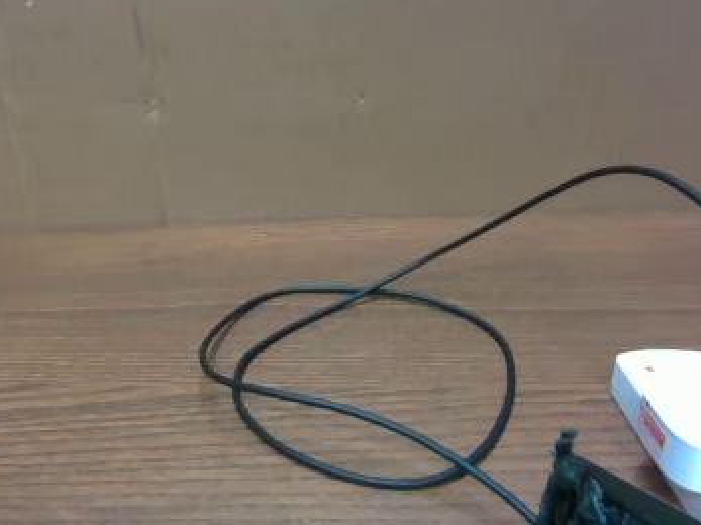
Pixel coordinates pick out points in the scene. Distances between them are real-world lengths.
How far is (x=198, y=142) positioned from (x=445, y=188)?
9.26 inches

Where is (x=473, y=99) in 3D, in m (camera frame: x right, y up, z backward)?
(0.105, 0.144, -0.604)

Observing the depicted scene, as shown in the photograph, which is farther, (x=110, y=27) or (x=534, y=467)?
(x=110, y=27)

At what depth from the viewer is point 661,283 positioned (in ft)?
1.727

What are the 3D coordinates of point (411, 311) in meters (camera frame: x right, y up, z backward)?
(0.041, -0.036, -0.491)

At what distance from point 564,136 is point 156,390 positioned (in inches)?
16.69

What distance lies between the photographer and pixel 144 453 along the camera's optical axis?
0.356 m

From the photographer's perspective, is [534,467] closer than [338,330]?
Yes

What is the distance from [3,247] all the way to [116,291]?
0.175 m

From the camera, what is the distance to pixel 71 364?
42.9 centimetres

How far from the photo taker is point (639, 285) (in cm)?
52.4

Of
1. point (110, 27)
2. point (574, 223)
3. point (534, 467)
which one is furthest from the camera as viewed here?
point (574, 223)

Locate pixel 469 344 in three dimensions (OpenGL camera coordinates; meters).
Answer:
(0.076, -0.054, -0.455)

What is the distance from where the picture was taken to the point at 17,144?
59.8cm

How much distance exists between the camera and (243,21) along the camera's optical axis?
565 millimetres

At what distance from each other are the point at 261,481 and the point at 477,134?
0.392 metres

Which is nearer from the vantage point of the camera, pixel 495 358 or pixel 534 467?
pixel 534 467

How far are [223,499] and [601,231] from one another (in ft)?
1.375

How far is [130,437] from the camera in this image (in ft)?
1.205

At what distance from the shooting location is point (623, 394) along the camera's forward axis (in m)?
0.380

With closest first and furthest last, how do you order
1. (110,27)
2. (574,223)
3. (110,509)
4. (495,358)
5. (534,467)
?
(110,509) → (534,467) → (495,358) → (110,27) → (574,223)

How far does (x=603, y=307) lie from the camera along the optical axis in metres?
0.497

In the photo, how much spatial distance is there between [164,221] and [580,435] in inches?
16.65
